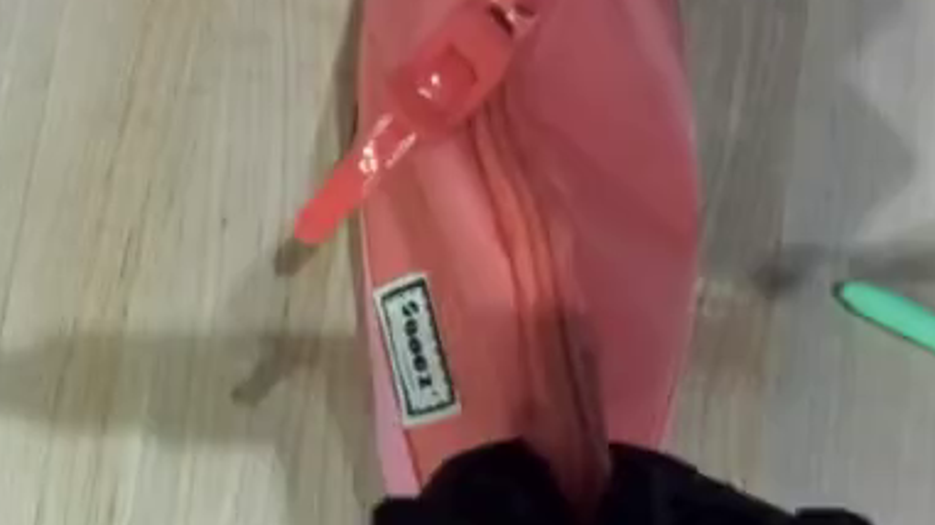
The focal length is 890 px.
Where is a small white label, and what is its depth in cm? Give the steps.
Location: (415, 352)
Edge pixels: (398, 281), (433, 421)
Size in pixels = √((433 - 398)² + (421 - 281)²) = 144 px
Physical size ≈ 3.3 cm
Distance = focal length × physical size / size in pixels = 890 × 3.3 / 144 = 20.4 cm
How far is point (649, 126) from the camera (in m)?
0.207
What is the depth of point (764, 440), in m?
0.273
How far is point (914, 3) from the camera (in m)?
0.287
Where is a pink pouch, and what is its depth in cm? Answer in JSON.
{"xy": [519, 168], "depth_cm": 18.7}
